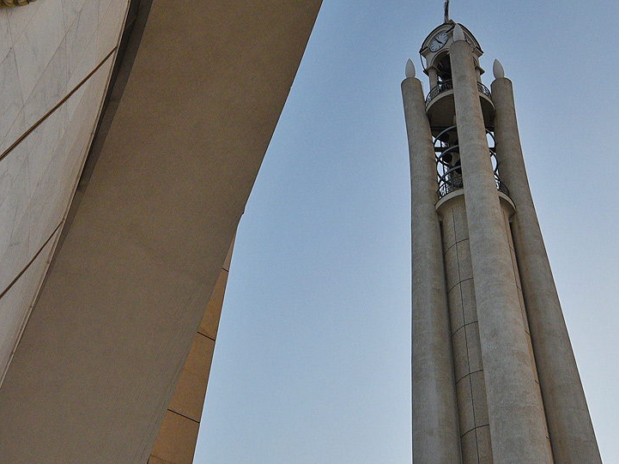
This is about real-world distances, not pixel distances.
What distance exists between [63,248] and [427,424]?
17.3 meters

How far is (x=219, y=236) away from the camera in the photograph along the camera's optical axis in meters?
9.30

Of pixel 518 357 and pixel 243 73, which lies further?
pixel 518 357

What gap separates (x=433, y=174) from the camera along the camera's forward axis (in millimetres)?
28557

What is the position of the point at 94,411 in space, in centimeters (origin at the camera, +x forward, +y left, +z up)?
(836, 230, -186)

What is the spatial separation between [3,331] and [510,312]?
18983 millimetres

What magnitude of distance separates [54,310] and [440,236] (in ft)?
66.6

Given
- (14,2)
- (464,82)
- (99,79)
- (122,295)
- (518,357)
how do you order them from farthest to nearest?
(464,82) → (518,357) → (122,295) → (99,79) → (14,2)

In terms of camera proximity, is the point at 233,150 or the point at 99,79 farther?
the point at 233,150

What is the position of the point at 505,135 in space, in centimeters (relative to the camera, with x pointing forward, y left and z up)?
(2899, -754, 387)

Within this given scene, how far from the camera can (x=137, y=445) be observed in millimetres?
8423

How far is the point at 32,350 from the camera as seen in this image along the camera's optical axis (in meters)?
8.34

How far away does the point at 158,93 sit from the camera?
8.70 m

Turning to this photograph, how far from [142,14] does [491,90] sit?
2512 centimetres

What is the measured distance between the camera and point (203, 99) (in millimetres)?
8956

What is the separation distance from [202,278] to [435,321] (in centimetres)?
1730

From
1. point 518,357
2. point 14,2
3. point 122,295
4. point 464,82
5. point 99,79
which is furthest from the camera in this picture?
point 464,82

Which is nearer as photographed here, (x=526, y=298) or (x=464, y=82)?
(x=526, y=298)

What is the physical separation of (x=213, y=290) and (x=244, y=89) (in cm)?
266

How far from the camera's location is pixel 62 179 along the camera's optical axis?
5.42 meters

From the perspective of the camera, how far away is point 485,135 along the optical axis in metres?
28.0

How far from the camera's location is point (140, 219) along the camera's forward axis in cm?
889

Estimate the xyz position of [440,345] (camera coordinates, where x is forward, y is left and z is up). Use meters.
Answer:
(25.07, -4.21, -3.50)
